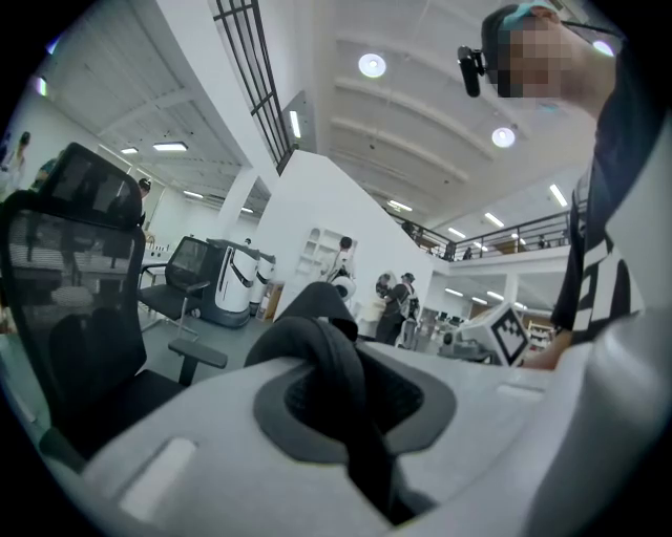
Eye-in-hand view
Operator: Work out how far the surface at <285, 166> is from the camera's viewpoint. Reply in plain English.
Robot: Looking through the camera, the surface at <285, 166> is about 3.16 m away.
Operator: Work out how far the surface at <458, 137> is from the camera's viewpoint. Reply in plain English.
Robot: Looking through the camera, the surface at <458, 137> is about 3.18 m away.
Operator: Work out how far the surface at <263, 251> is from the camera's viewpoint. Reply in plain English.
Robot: Looking through the camera, the surface at <263, 251> is about 2.87 m away.
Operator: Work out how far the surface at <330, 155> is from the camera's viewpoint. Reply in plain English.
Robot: Looking through the camera, the surface at <330, 155> is about 5.87 m away.
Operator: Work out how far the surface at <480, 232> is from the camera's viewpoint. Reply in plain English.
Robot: Looking through the camera, the surface at <480, 232> is about 6.07 m away.
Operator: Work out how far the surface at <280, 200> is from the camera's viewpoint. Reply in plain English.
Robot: Looking through the camera, the surface at <280, 200> is about 3.02 m away.
